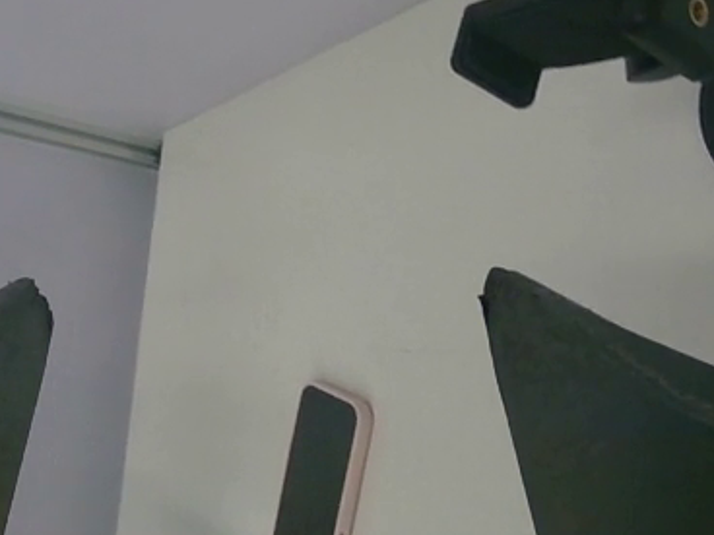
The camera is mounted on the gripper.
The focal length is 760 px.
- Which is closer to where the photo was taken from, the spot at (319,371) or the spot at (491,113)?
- It's the spot at (491,113).
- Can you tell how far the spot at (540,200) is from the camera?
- 451 mm, roughly.
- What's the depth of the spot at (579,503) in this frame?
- I'd estimate 113 mm.
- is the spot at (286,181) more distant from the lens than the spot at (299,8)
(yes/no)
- Yes.
